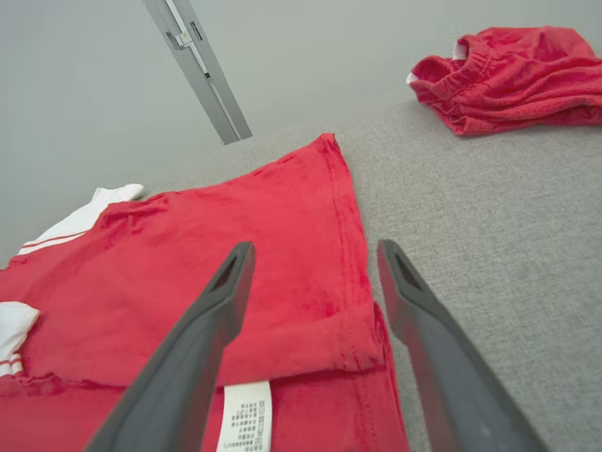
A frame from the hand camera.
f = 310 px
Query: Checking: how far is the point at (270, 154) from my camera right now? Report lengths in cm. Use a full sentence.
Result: The distance from the camera to the point at (270, 154) is 35.7 centimetres.
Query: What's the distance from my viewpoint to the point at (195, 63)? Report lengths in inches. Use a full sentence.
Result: The point at (195, 63) appears at a camera distance of 26.2 inches.
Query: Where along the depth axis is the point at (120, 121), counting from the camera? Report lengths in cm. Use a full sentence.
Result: Seen from the camera, the point at (120, 121) lies at a depth of 74.5 centimetres.
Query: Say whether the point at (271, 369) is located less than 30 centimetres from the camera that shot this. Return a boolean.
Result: true
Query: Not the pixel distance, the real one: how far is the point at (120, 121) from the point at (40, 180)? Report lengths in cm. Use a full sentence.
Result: The direct distance between the point at (120, 121) and the point at (40, 180) works out to 33.1 centimetres.
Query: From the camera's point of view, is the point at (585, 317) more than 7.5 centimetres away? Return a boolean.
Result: true
